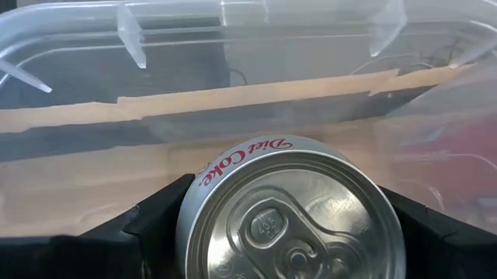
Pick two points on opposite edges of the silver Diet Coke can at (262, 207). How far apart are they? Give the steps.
Real span ≈ 6.4 cm
Endpoints: (181, 207), (391, 207)
Span in pixels = 391 - 181 = 210 px
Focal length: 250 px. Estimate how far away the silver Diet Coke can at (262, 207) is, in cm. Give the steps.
Depth = focal length * real span / span in pixels = 250 * 6.4 / 210 = 7.6 cm
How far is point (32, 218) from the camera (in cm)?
19.3
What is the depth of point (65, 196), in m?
0.196
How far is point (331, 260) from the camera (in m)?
0.072
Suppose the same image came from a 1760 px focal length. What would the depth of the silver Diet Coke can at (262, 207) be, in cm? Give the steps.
Depth = focal length * real span / span in pixels = 1760 * 6.4 / 210 = 53.6 cm
